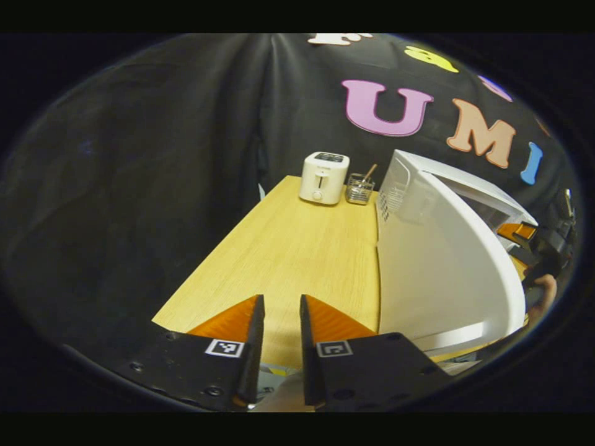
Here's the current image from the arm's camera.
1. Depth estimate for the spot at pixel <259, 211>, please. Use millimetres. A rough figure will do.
535 millimeters.
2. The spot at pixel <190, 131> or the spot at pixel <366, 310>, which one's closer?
The spot at pixel <366, 310>.
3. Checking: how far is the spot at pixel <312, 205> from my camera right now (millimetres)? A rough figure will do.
592 millimeters.
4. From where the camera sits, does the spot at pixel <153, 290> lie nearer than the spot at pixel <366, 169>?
Yes.
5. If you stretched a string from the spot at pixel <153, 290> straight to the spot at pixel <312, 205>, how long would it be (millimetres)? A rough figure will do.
554 millimeters.
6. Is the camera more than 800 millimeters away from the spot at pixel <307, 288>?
No.
